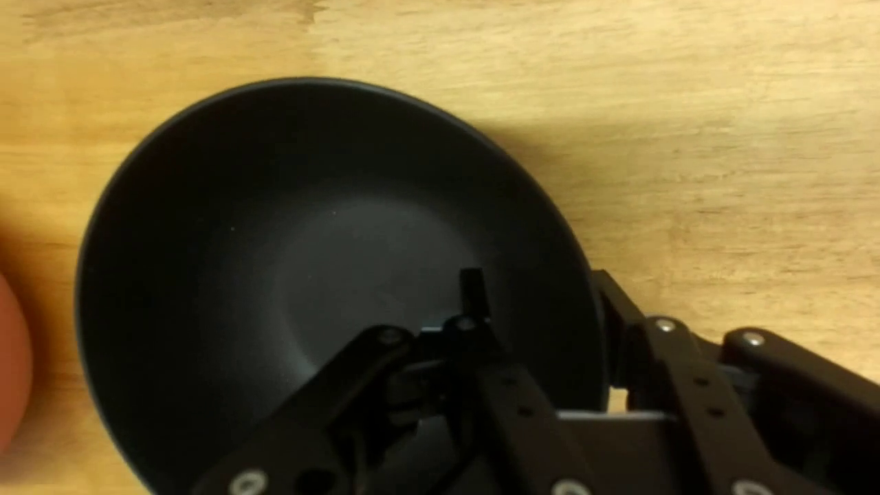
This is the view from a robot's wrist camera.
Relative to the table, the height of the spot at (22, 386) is 2.0 cm.
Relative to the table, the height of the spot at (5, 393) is 2.8 cm.
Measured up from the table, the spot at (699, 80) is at 0.0 cm.
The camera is 20.1 cm above the table.
